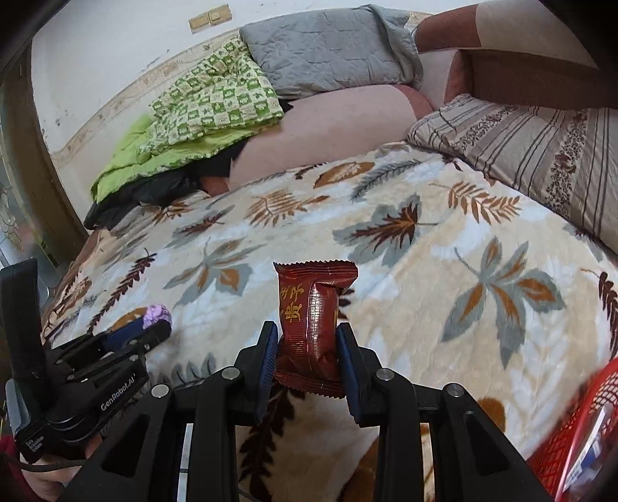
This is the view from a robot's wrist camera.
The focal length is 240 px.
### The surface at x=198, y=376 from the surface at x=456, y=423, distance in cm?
21.3

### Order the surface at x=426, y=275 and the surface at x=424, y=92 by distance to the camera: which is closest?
surface at x=426, y=275

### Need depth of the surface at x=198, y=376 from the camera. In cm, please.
19.1

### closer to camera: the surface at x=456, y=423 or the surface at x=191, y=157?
surface at x=456, y=423

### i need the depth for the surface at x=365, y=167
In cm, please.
50.7

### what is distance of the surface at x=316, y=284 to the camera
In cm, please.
12.8

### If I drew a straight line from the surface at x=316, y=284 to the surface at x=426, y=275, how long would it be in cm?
15.2

